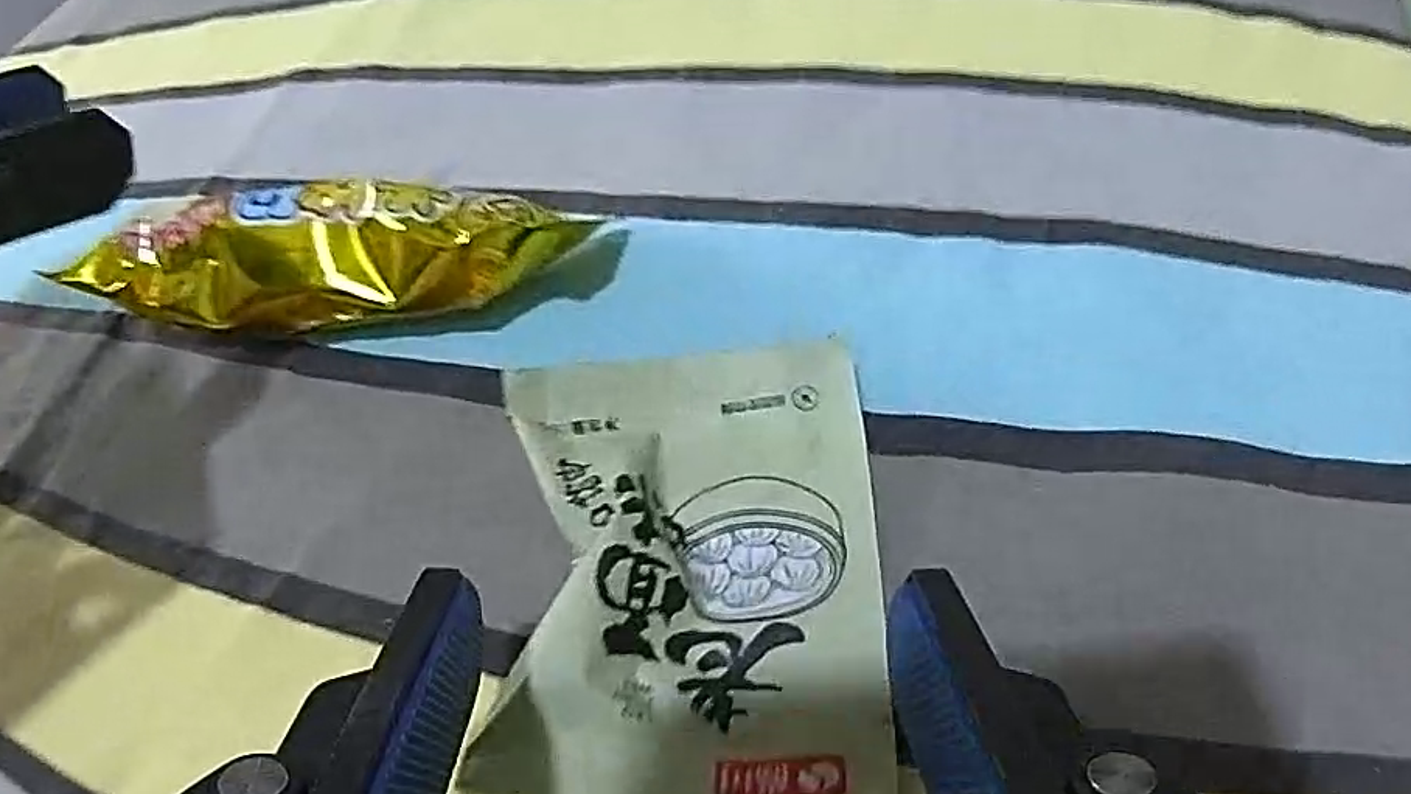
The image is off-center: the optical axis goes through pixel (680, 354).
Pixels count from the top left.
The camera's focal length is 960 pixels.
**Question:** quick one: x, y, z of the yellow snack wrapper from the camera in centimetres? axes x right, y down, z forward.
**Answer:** [-7.7, -2.0, 18.5]

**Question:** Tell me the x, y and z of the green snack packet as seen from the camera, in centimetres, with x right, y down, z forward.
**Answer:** [0.3, 4.6, 13.1]

